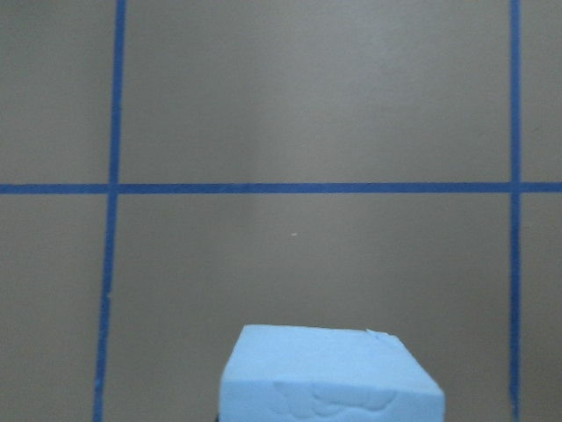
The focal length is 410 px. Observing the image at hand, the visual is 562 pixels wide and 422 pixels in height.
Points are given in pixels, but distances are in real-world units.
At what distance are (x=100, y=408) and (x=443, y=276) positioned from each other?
351 millimetres

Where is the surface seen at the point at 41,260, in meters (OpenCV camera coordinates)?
(-0.234, 0.050, 0.395)

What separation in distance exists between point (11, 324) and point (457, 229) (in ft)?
1.446

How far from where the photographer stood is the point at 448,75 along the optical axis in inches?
15.80

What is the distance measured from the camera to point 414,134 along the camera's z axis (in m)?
0.397

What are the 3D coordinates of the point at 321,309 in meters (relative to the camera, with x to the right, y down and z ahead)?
(0.039, 0.096, 0.388)

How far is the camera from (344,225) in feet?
1.288

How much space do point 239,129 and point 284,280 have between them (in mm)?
154

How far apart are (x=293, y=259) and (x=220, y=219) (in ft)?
0.266

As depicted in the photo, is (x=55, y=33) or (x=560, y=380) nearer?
(x=560, y=380)

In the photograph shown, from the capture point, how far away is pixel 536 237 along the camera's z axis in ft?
1.278

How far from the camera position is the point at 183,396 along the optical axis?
38.5 cm

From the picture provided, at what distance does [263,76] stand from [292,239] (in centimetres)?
16.5

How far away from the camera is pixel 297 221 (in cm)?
39.4

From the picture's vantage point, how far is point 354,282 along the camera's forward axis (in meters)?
0.389

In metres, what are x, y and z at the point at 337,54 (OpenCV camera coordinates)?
(0.056, -0.155, 0.404)

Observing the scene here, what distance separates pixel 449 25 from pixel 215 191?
28.6 cm

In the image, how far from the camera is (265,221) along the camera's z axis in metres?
0.394

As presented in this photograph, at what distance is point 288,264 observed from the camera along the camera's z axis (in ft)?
1.283

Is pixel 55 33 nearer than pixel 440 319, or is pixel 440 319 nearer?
pixel 440 319
